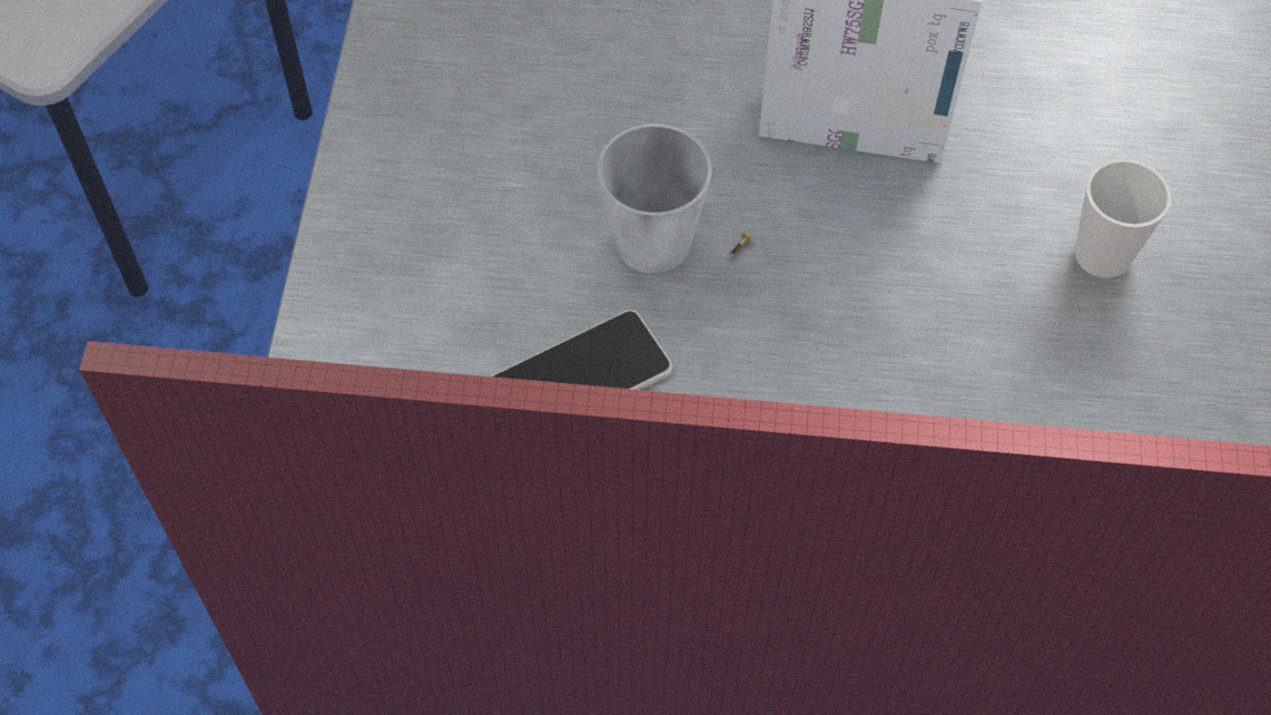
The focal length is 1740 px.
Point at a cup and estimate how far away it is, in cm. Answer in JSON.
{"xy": [1123, 202], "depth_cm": 144.0}
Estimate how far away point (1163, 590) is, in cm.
113.7
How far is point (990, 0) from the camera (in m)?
1.609
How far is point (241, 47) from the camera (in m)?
2.727
